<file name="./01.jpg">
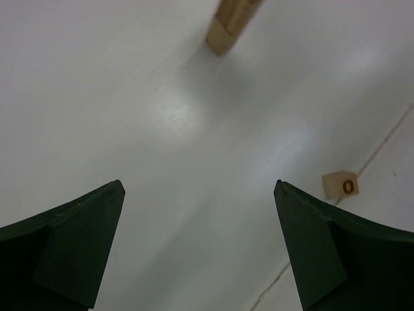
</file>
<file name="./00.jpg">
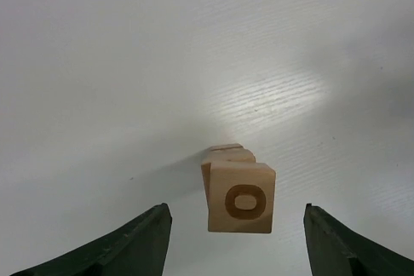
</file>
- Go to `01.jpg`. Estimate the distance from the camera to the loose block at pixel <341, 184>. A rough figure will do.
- Around 33 cm
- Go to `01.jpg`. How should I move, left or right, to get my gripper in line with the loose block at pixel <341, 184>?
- Right
